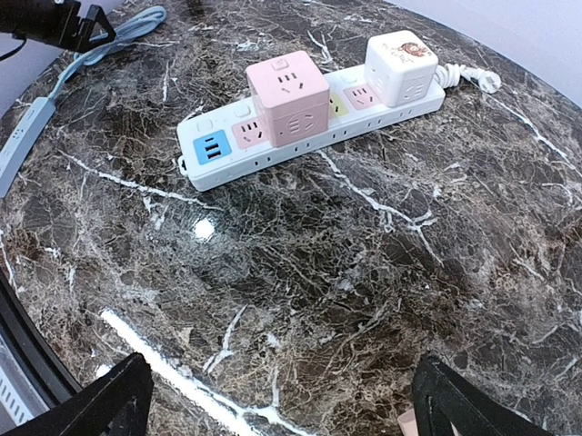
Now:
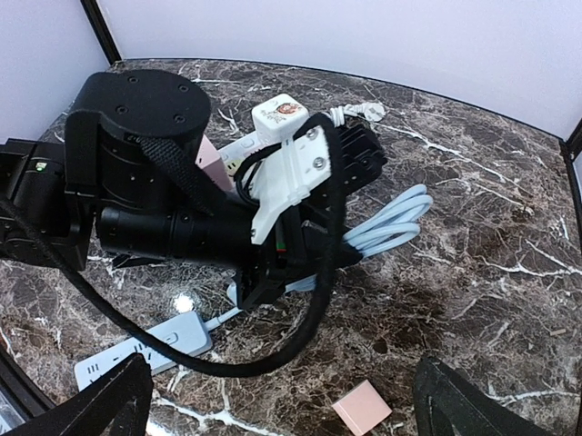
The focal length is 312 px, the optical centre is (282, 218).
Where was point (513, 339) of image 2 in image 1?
[576, 377]
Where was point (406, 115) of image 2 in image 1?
[519, 96]
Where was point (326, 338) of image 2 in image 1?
[408, 340]
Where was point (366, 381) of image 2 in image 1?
hidden
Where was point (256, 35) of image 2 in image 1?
out of view
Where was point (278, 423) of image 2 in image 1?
[332, 430]
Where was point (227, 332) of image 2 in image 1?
[293, 312]
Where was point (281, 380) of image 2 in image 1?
[347, 381]
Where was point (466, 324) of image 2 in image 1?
[543, 352]
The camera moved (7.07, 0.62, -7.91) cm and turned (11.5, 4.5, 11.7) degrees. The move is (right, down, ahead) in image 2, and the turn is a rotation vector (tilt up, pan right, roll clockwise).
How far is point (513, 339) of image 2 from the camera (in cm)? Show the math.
In image 1: (576, 377)
Lens distortion: too large to triangulate
Estimated depth ~ 27.6 cm
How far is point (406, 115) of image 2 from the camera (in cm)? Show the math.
In image 1: (519, 96)
Lens distortion: too large to triangulate
Estimated depth ~ 48.1 cm
